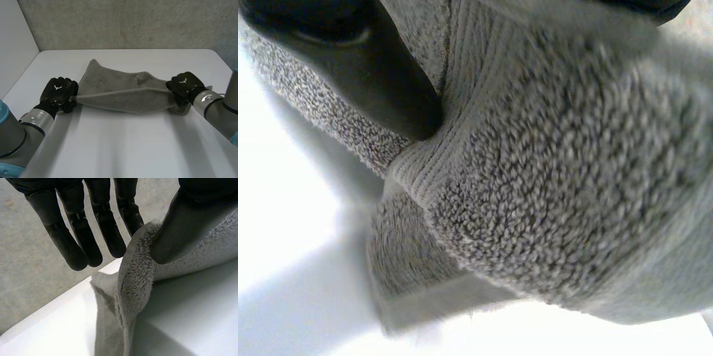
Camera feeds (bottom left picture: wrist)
how much farther the surface at (2, 225) is than the surface at (48, 338) = 218 mm
camera depth of the surface at (15, 308) = 586 mm
the surface at (11, 320) depth value = 585 mm
the surface at (44, 318) distance to camera = 462 mm
the surface at (0, 276) depth = 556 mm
depth at the surface at (12, 193) = 548 mm
